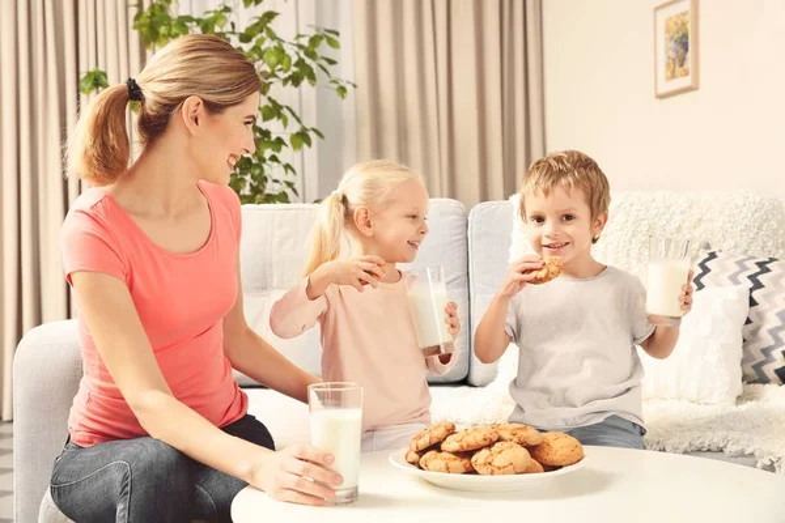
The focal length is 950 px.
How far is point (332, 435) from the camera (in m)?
1.234
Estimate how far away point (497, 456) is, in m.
1.276
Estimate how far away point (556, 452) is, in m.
1.331
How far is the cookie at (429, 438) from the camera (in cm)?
135.1
